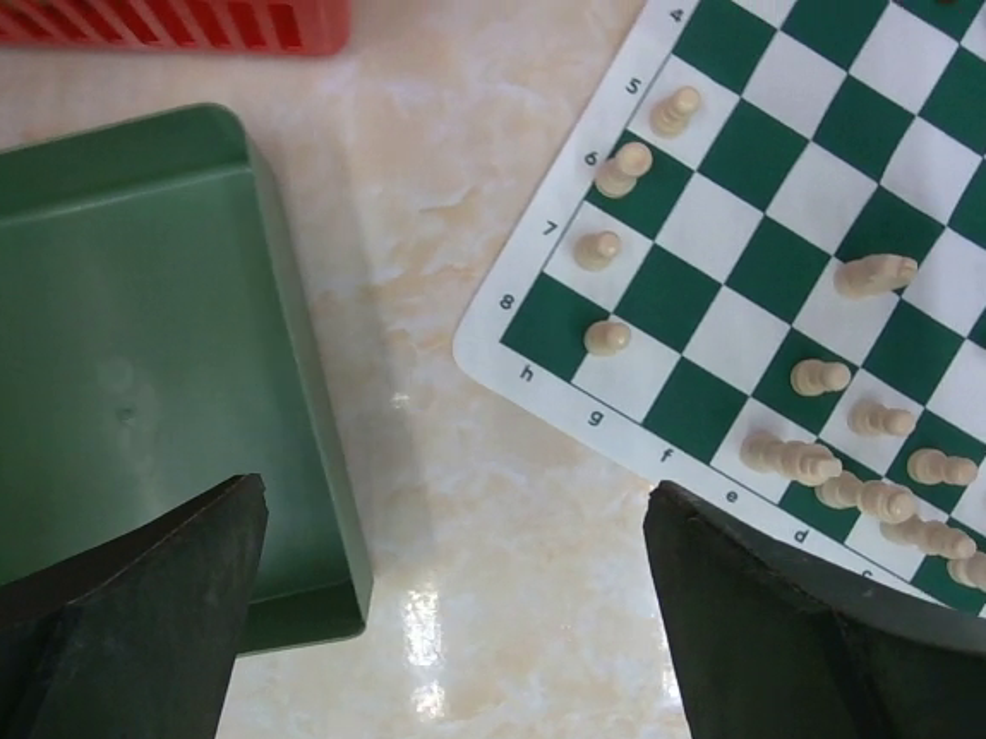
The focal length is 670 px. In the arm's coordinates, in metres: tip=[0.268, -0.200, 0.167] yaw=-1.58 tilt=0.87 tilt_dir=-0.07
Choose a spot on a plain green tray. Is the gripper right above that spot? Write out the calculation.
Plain green tray: at (103, 352)
Going straight down, the gripper lands at: (433, 455)
Offset right in the image ≈ -0.146 m
Offset up in the image ≈ 0.047 m
Image right, in the arm's axes = (cos(yaw), sin(yaw)) = (cos(-1.58), sin(-1.58)) = (-0.009, -1.000)
Image up, in the arm's axes = (-sin(yaw), cos(yaw)) = (1.000, -0.009)
Move = offset right × image right + offset up × image up = -0.146 × (-0.009, -1.000) + 0.047 × (1.000, -0.009) = (0.048, 0.146) m
Target = tip + move = (0.268, -0.200) + (0.048, 0.146) = (0.316, -0.054) m
Distance to move = √(0.048² + 0.146²) = 0.154 m
Lined up (within 0.02 m)? 0.154 ≥ 0.02, so no
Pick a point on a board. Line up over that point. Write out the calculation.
Board: at (832, 146)
Going straight down, the gripper lands at: (433, 455)
Offset right in the image ≈ 0.181 m
Offset up in the image ≈ 0.138 m
Image right, in the arm's axes = (cos(yaw), sin(yaw)) = (cos(-1.58), sin(-1.58)) = (-0.009, -1.000)
Image up, in the arm's axes = (-sin(yaw), cos(yaw)) = (1.000, -0.009)
Move = offset right × image right + offset up × image up = 0.181 × (-0.009, -1.000) + 0.138 × (1.000, -0.009) = (0.136, -0.182) m
Target = tip + move = (0.268, -0.200) + (0.136, -0.182) = (0.404, -0.382) m
Distance to move = √(0.136² + (-0.182)²) = 0.227 m
Already lined up (within 0.02 m)? 0.227 ≥ 0.02, so no
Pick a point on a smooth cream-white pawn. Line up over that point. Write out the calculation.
Smooth cream-white pawn: at (817, 378)
Going straight down, the gripper lands at: (433, 455)
Offset right in the image ≈ 0.165 m
Offset up in the image ≈ 0.033 m
Image right, in the arm's axes = (cos(yaw), sin(yaw)) = (cos(-1.58), sin(-1.58)) = (-0.009, -1.000)
Image up, in the arm's axes = (-sin(yaw), cos(yaw)) = (1.000, -0.009)
Move = offset right × image right + offset up × image up = 0.165 × (-0.009, -1.000) + 0.033 × (1.000, -0.009) = (0.032, -0.165) m
Target = tip + move = (0.268, -0.200) + (0.032, -0.165) = (0.300, -0.365) m
Distance to move = √(0.032² + (-0.165)²) = 0.168 m
Already lined up (within 0.02 m)? 0.168 ≥ 0.02, so no
